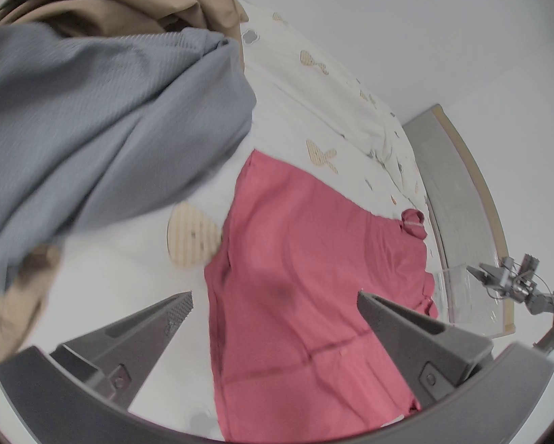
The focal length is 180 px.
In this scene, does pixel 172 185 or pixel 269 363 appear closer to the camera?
pixel 172 185

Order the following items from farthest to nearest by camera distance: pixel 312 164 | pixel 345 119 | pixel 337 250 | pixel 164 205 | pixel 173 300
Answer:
pixel 345 119, pixel 312 164, pixel 337 250, pixel 164 205, pixel 173 300

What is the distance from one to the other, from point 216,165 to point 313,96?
1.122 feet

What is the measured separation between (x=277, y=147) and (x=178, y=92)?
18.5cm

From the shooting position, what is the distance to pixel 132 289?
0.337 feet

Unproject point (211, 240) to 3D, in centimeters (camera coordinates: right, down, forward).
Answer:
(-5.8, 1.7, 15.1)

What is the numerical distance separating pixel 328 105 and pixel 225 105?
0.361 m

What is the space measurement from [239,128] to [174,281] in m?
0.134

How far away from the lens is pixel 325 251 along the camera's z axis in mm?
214

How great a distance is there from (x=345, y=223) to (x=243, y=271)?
0.179 metres

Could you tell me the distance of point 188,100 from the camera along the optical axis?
79 mm

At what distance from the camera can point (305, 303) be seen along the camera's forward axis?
0.175 meters

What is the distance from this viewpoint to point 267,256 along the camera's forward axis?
170 mm

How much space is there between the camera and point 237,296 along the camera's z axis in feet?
0.463

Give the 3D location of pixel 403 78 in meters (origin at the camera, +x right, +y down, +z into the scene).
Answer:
(0.729, -0.795, 0.664)

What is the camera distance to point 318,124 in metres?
0.355

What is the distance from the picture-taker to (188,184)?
0.135m

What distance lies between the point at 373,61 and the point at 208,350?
1.141 m

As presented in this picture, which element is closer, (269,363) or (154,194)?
(154,194)

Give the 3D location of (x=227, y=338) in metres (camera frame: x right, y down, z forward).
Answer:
(-0.040, 0.096, 0.127)

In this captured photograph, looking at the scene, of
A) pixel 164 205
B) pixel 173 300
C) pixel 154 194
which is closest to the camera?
pixel 173 300

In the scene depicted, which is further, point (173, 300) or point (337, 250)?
point (337, 250)

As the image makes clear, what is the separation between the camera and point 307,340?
6.51 inches
